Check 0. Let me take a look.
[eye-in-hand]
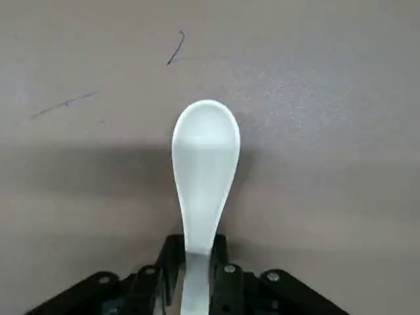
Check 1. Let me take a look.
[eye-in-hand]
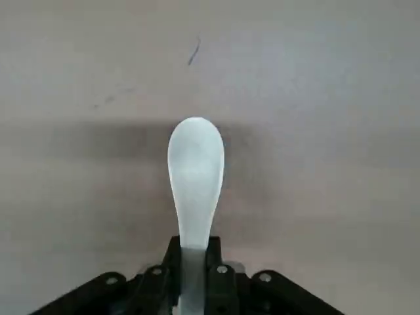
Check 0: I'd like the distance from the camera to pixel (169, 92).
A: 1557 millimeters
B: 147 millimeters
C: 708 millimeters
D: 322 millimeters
B
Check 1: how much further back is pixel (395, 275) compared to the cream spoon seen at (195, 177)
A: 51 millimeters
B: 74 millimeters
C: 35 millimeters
B
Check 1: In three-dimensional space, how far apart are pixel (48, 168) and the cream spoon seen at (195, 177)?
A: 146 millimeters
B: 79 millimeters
A
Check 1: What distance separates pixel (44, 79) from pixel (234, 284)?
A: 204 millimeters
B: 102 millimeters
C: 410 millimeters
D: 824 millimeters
A
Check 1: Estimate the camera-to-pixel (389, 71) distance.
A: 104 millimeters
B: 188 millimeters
B
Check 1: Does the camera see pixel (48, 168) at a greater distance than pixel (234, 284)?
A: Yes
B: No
A
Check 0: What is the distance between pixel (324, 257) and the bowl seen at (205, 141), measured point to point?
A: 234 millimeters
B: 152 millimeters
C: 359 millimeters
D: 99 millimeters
D
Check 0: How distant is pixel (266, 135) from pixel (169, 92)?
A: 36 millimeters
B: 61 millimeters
B
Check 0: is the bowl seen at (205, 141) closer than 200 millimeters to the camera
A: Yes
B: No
A
